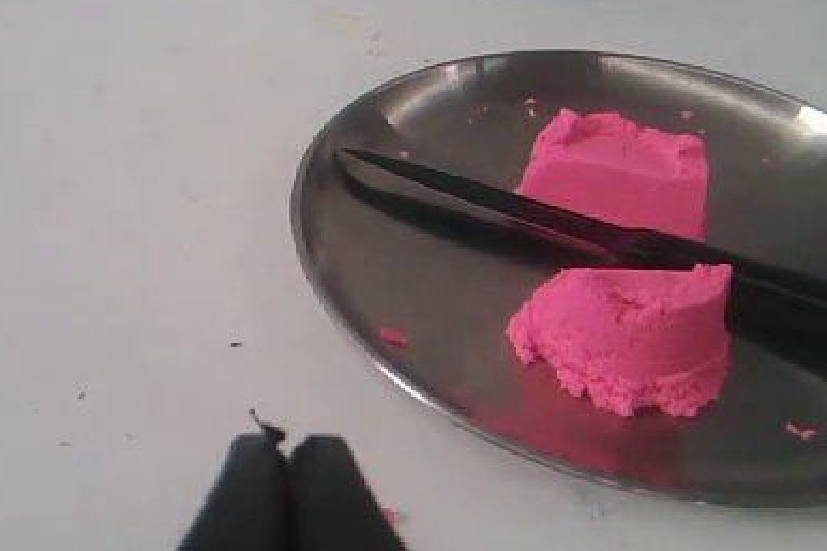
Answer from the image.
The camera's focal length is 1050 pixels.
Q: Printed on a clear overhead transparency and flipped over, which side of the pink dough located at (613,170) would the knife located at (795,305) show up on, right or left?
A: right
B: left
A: B: left
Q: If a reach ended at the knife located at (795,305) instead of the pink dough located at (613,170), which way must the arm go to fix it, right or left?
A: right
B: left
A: B: left
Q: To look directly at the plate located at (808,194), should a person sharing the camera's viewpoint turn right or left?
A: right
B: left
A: A: right
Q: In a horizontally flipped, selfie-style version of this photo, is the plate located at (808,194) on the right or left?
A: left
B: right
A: A: left
